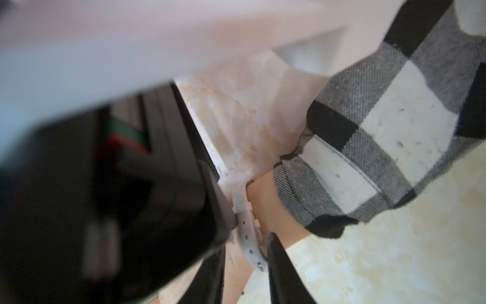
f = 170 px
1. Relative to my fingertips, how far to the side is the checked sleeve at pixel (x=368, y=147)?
6.1 cm right
